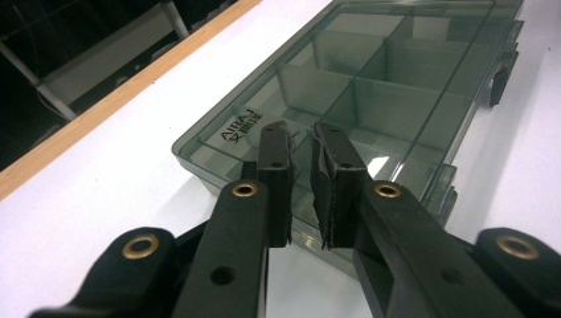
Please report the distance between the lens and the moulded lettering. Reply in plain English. The camera sees the moulded lettering at a depth of 16.4cm.
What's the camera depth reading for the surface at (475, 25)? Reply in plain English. The surface at (475, 25) sits 19.9cm from the camera.
